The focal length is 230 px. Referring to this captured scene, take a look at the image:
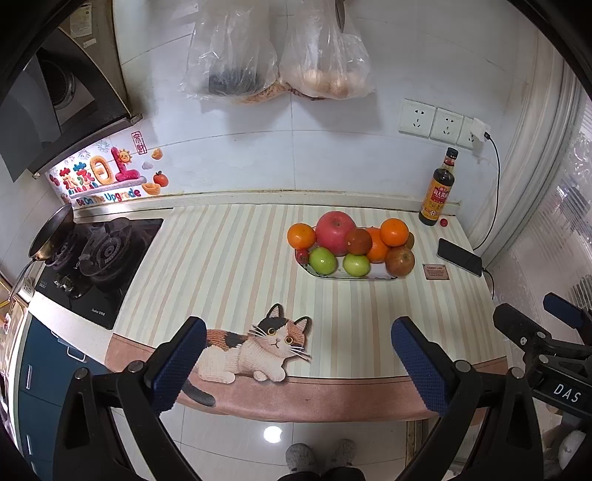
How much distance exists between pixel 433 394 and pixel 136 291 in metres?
0.639

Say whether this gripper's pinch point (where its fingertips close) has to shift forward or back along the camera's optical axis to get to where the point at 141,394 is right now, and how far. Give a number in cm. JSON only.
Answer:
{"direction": "back", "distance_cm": 8.0}

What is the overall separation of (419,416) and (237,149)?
751 mm

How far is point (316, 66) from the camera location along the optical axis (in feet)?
0.947

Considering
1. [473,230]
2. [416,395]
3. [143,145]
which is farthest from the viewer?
[473,230]

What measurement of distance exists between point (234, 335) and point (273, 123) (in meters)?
0.484

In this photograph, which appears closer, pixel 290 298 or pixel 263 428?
pixel 290 298

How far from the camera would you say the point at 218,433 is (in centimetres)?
82.0

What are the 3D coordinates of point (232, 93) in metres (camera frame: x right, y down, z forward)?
(-0.121, -0.296, 0.336)

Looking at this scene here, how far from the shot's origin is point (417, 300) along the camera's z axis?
455mm

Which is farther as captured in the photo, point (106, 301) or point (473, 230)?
point (473, 230)

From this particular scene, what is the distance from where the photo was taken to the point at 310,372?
37.3 cm

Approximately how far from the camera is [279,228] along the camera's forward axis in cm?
60.7

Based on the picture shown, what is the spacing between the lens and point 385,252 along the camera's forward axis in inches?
18.31

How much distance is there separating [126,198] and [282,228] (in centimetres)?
64.4

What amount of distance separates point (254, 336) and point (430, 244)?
0.512 metres

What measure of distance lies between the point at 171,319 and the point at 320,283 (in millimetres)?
350

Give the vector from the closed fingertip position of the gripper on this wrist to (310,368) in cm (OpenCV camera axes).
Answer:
(2.4, 17.9, 24.7)

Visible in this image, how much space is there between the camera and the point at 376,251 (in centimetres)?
46.6

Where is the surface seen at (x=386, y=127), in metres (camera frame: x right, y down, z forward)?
(0.215, -0.303, 0.461)

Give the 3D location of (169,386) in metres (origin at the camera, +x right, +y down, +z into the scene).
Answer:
(-0.050, 0.053, 0.067)

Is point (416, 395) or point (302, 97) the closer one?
point (416, 395)

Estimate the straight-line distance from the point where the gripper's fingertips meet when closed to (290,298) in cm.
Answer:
35.0

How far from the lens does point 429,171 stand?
21.20 inches

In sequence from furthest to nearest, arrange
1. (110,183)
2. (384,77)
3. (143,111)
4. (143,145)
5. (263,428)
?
(263,428)
(110,183)
(143,145)
(143,111)
(384,77)

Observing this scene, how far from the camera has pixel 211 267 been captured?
0.531m

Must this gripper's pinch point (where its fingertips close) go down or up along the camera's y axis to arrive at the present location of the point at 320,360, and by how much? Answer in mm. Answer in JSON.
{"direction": "down", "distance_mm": 168}
